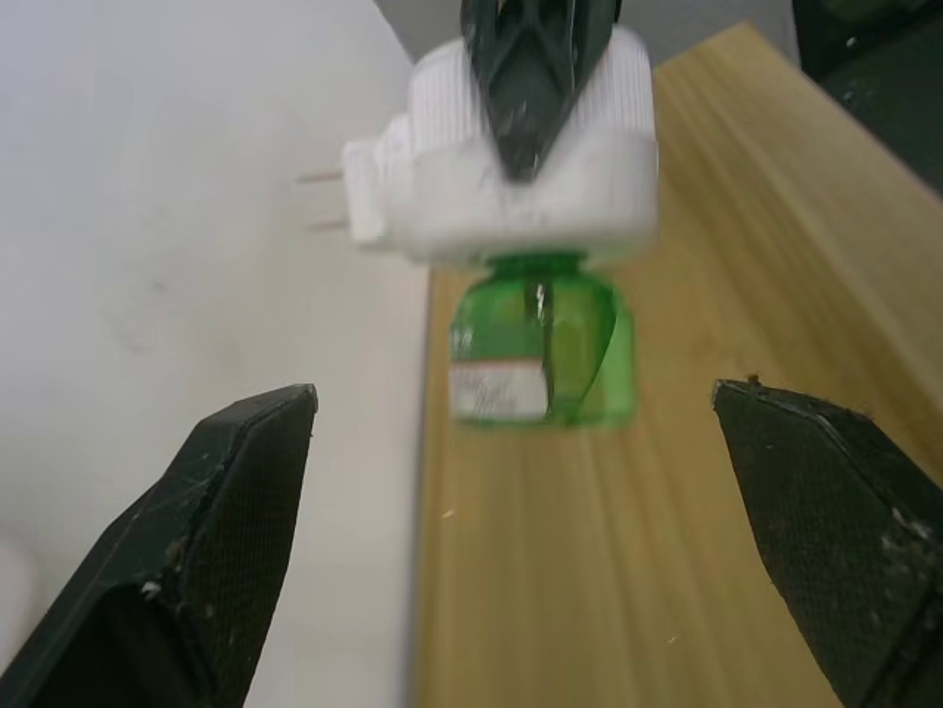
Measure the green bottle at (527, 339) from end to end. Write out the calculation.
Physical size ≈ 3.7 cm
Edge pixels: (451, 339), (632, 339)
Size in the image = 632 − 451 = 181 px
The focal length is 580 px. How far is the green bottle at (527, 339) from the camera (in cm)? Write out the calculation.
Distance from the camera = focal length × physical size / size in the image = 580 × 3.7 / 181 = 11.9 cm
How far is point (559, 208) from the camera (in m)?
0.105
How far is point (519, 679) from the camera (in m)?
0.242
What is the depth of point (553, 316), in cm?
11.1
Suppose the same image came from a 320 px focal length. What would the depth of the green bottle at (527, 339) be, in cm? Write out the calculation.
Distance from the camera = focal length × physical size / size in the image = 320 × 3.7 / 181 = 6.5 cm
